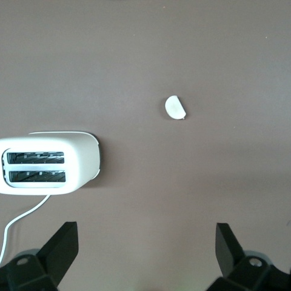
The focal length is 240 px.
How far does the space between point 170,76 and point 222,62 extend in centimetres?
14.1

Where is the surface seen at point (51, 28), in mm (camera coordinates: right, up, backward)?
(-248, 312, -641)

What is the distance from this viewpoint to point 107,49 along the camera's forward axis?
63.2 centimetres

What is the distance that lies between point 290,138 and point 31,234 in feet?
2.61

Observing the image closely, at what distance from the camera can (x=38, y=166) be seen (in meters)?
0.55

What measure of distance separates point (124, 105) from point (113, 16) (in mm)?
232

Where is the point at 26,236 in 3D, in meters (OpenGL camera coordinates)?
(-0.358, -0.275, -0.725)

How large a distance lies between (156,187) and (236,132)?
0.27 m

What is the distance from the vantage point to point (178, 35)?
0.61 m

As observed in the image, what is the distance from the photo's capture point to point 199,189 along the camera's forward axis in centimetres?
65.3

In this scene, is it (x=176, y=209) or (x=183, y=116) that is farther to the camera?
(x=176, y=209)

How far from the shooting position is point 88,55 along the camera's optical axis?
63.9cm

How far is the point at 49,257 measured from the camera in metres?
0.12

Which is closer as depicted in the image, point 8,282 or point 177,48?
point 8,282

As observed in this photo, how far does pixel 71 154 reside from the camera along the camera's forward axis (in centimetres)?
51.3

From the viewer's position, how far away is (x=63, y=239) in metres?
0.13

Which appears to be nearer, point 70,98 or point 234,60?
point 234,60

